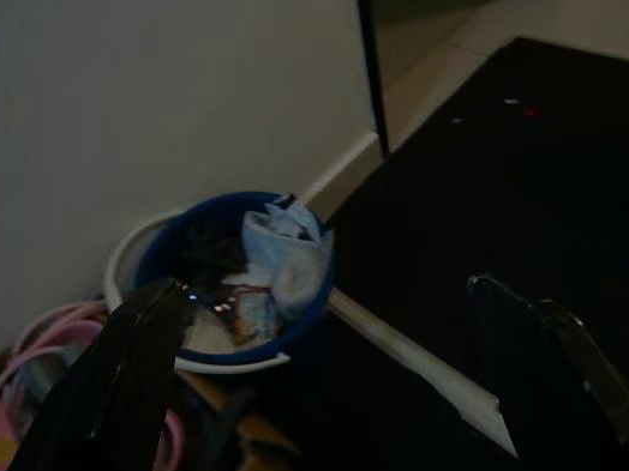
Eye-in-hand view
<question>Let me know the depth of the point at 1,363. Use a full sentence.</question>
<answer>The camera sees the point at 1,363 at a depth of 699 millimeters.</answer>
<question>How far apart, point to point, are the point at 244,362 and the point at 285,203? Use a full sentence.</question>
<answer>Taking depth into account, the point at 244,362 and the point at 285,203 are 256 millimeters apart.</answer>
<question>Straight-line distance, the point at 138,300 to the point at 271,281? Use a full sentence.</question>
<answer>The segment joining the point at 138,300 and the point at 271,281 has a length of 625 millimeters.</answer>
